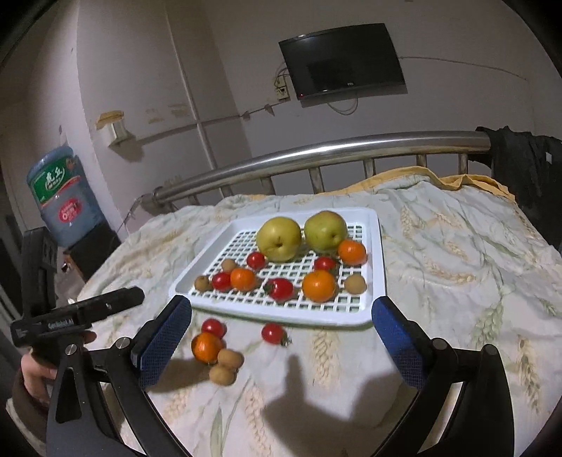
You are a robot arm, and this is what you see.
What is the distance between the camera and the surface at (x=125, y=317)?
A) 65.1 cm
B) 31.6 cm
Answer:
B
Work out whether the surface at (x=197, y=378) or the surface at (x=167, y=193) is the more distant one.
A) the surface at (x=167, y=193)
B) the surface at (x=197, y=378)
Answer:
A
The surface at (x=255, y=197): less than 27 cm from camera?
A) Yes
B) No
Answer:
B
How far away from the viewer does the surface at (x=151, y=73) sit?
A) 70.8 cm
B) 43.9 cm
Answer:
A
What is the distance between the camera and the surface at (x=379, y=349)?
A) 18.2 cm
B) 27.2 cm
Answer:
A
